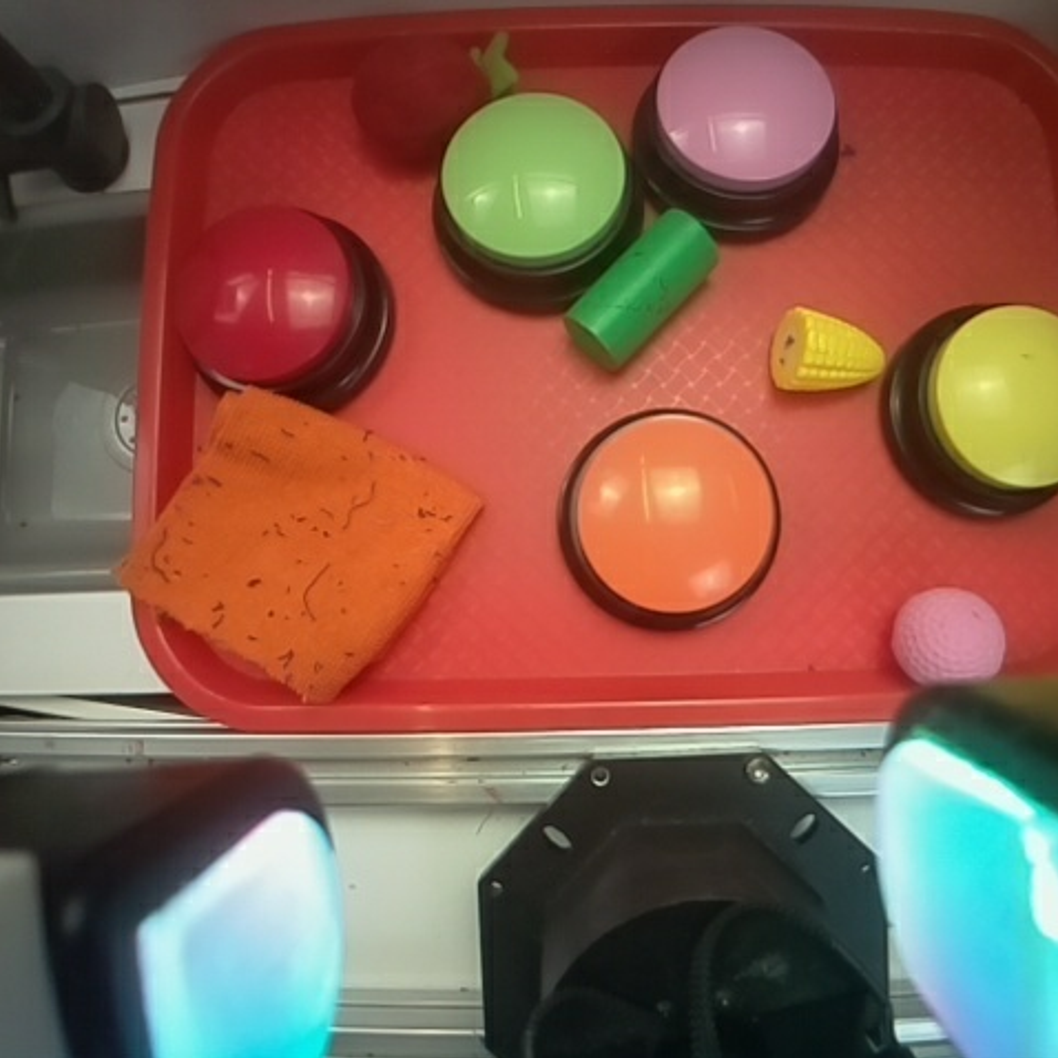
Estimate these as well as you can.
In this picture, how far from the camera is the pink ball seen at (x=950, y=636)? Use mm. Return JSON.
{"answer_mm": 262}
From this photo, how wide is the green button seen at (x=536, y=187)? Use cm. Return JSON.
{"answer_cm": 7.4}
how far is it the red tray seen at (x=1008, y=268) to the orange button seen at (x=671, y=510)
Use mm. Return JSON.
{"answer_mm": 192}
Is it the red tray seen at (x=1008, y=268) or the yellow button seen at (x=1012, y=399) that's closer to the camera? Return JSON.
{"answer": "yellow button"}
